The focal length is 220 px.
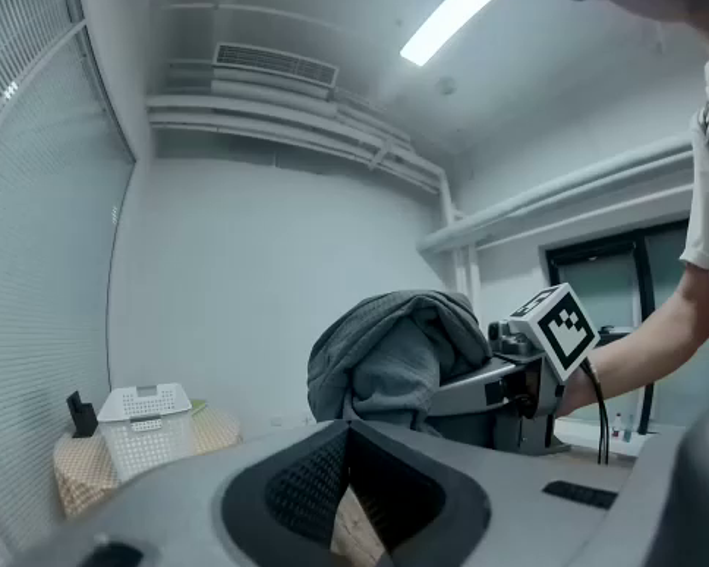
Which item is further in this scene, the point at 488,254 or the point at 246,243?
the point at 488,254

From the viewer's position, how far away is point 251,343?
1.554m

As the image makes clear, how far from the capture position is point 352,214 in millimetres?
2182

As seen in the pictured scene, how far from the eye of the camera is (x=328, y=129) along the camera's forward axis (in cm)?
168.7

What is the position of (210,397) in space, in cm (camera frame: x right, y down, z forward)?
(-108.7, 83.2, 133.0)

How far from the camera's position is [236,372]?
1.459 meters

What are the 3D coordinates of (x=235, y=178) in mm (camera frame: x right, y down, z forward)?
(-1030, -953, 1742)

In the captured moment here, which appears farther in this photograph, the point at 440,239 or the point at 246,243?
the point at 440,239

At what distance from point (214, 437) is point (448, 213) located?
2.463 meters

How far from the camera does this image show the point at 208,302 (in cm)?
147.8

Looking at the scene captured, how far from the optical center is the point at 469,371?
179mm

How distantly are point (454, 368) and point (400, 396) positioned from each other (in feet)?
0.244

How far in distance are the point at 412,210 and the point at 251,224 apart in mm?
1790

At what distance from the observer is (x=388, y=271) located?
2245 millimetres

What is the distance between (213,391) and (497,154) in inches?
134.71

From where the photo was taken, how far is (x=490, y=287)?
211.3cm

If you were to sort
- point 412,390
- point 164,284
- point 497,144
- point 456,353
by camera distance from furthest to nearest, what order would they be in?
point 497,144 → point 164,284 → point 456,353 → point 412,390

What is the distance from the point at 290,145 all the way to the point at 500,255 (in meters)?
2.383

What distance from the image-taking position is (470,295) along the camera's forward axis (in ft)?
7.040

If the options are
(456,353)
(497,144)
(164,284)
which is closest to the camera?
(456,353)

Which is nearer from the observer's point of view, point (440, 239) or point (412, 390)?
point (412, 390)

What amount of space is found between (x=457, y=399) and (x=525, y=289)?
225.7cm

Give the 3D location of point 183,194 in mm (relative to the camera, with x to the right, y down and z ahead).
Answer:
(-1398, -787, 1527)
